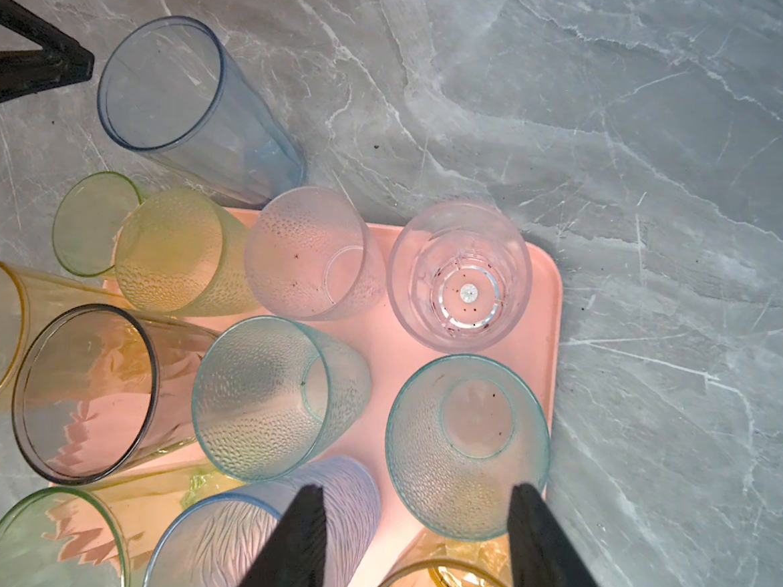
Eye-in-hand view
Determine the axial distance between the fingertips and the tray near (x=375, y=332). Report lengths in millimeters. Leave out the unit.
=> 226
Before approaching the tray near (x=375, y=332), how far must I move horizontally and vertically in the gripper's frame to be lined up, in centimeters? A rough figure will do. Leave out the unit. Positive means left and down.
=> 4, 12
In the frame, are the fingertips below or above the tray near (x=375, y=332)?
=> below
